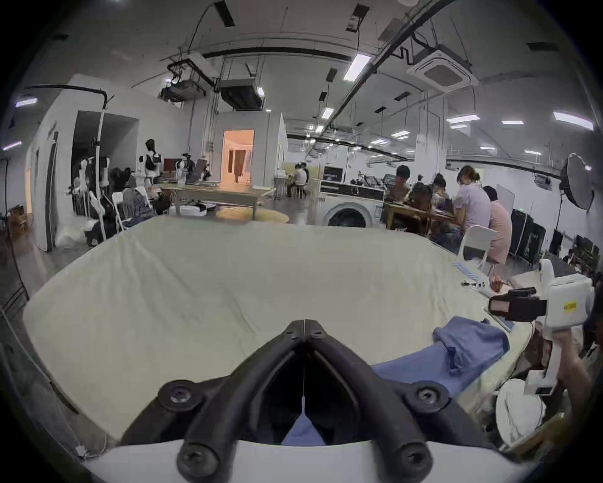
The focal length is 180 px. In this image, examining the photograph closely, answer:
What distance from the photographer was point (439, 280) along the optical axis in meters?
0.559

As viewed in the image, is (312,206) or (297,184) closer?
(312,206)

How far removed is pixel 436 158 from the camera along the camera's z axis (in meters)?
4.907

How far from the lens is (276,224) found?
1.044m

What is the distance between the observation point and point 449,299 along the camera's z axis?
1.450 feet

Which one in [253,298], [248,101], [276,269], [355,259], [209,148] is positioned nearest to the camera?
[253,298]

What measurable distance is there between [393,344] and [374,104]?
9.420 m

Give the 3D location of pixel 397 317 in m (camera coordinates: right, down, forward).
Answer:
(0.236, 0.187, 0.378)

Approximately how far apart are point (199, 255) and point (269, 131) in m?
6.061

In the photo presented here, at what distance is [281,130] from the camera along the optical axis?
5.660m

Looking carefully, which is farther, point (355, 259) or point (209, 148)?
point (209, 148)

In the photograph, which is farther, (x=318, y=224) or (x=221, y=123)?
(x=221, y=123)

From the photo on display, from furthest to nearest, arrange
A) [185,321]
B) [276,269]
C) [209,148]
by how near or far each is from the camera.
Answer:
[209,148], [276,269], [185,321]

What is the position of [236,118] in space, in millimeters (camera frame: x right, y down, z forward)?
(-2196, -4205, 4878)

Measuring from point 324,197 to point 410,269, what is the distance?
924 mm

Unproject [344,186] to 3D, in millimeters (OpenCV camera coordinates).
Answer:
(343, -444, 1363)

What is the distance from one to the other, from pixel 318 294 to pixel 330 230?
64.1 cm

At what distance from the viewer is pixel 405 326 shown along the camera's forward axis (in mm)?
350

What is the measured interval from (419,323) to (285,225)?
83.5 centimetres

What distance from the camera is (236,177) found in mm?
5747

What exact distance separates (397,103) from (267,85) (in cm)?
582.2

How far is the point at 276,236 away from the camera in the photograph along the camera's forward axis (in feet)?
2.758

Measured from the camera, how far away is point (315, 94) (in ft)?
20.082
